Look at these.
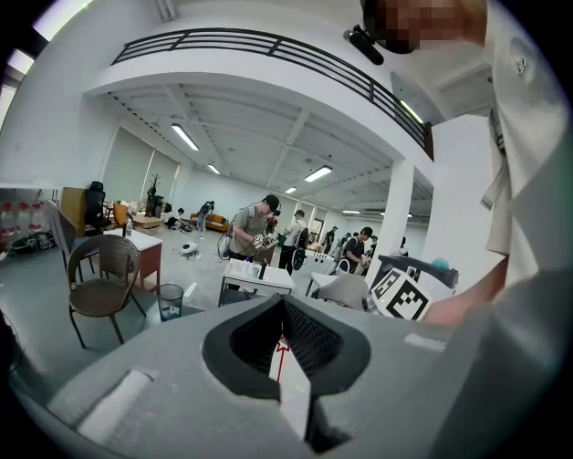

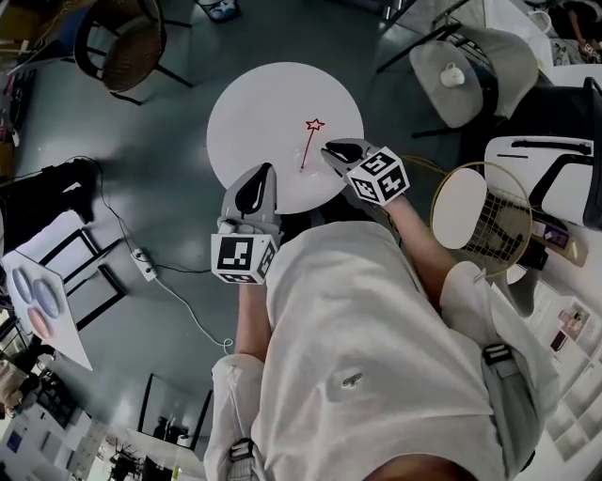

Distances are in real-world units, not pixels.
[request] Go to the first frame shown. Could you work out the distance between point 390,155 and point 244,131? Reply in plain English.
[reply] Roughly 2.54 m in a straight line.
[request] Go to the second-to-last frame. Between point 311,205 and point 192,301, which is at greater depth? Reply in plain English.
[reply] I think point 311,205.
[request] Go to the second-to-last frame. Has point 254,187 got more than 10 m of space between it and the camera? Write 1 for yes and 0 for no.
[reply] 0
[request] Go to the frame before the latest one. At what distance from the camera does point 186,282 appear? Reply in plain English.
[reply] I'd say 1.89 m.
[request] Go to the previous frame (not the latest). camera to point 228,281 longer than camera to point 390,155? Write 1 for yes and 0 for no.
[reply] 0
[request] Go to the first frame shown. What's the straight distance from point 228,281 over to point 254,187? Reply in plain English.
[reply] Estimated: 4.38 m.
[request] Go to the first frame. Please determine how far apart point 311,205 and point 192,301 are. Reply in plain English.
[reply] 4.37 m or so.
